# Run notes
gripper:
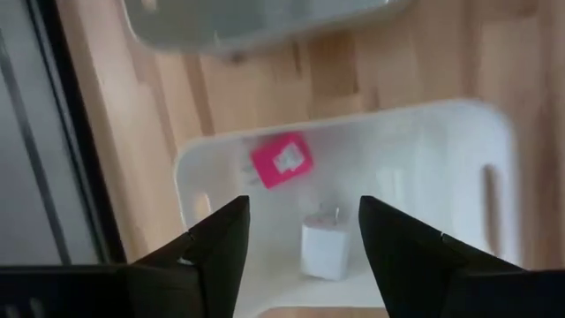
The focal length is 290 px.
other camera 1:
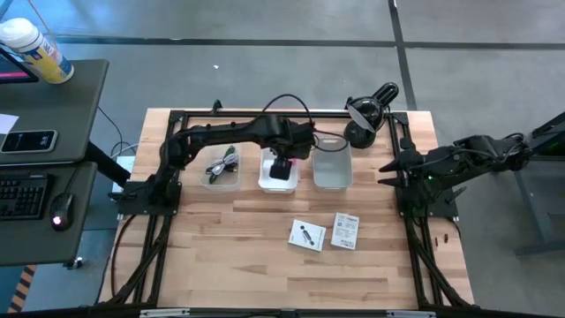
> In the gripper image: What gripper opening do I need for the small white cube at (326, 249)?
3.9 cm
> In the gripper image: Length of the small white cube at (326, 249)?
5.8 cm
